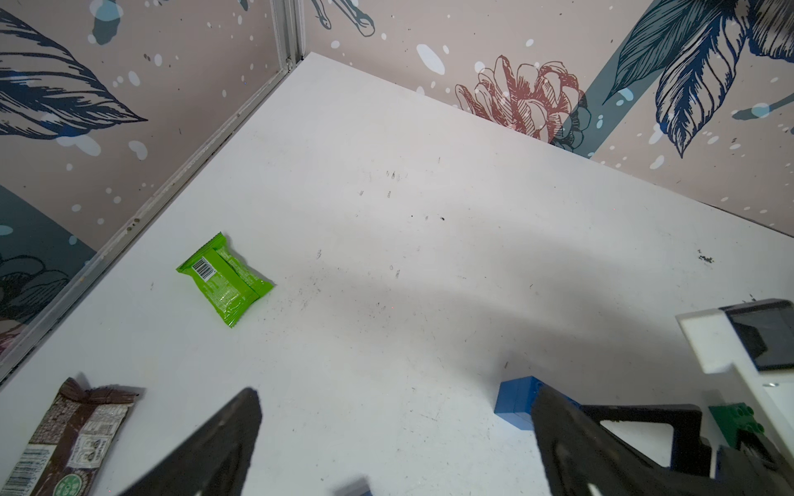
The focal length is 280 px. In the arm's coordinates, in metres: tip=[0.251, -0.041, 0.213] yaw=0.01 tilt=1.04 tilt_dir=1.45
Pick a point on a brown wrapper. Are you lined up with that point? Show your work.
Brown wrapper: pixel (72, 437)
Where the gripper would land, going straight down: (349, 418)
Gap right in the picture ≈ -0.207 m
Gap up in the picture ≈ -0.013 m
Picture right, in the arm's axes = (cos(yaw), sin(yaw)) = (cos(0.01), sin(0.01)) = (1.000, 0.010)
Picture up, in the arm's axes = (-sin(yaw), cos(yaw)) = (-0.010, 1.000)
Move = gap right * picture right + gap up * picture up = -0.207 * (1.000, 0.010) + (-0.013) * (-0.010, 1.000) = (-0.207, -0.015) m
Target = tip + move = (0.251, -0.041) + (-0.207, -0.015) = (0.044, -0.056) m
Distance to move = sqrt((-0.207)^2 + (-0.015)^2) = 0.208 m
Lined up (within 0.02 m)? 0.208 >= 0.02, so no
